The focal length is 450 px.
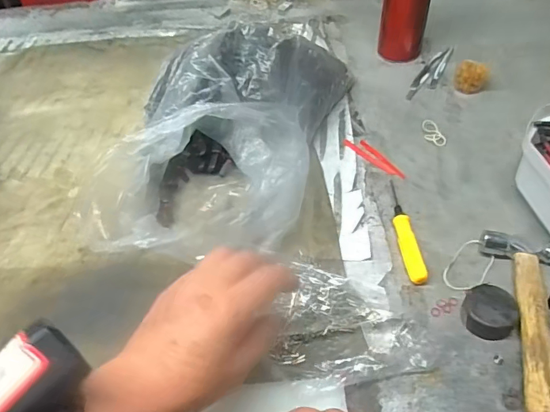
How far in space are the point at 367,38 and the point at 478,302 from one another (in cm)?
45.6

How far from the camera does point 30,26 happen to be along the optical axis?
2.496 feet

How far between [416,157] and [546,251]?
0.165 m

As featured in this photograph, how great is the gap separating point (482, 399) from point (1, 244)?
17.90 inches

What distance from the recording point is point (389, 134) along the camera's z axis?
1.724 ft

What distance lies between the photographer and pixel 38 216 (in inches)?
18.98

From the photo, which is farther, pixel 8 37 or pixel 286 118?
pixel 8 37

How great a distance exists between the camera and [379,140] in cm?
52.0

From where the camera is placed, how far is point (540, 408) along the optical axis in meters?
0.301

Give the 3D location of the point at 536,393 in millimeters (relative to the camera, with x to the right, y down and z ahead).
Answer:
(176, 126, 305)

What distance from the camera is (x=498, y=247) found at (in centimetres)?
39.3

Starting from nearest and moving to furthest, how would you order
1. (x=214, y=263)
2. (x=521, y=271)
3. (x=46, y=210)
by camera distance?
(x=214, y=263) < (x=521, y=271) < (x=46, y=210)

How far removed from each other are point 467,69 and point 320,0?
1.014 ft

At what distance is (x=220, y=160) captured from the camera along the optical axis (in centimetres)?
49.5

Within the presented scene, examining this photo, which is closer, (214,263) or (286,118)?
(214,263)

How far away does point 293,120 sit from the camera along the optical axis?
436 millimetres

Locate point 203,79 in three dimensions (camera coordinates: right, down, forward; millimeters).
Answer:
(-76, -135, 482)

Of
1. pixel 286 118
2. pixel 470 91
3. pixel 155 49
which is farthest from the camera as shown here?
pixel 155 49

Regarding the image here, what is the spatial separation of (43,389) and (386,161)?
15.56 inches

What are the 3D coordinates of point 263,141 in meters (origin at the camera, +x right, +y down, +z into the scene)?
(-0.012, -0.067, 0.470)

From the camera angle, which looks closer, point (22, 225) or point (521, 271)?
point (521, 271)

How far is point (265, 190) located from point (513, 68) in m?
0.402

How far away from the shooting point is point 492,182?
0.463m
